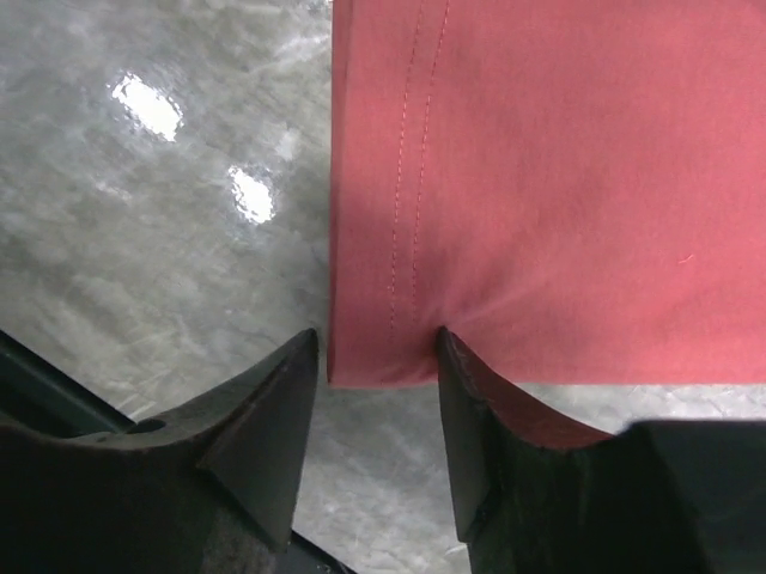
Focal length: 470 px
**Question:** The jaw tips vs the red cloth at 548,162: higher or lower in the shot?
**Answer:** lower

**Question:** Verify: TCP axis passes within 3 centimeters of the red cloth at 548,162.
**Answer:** nope

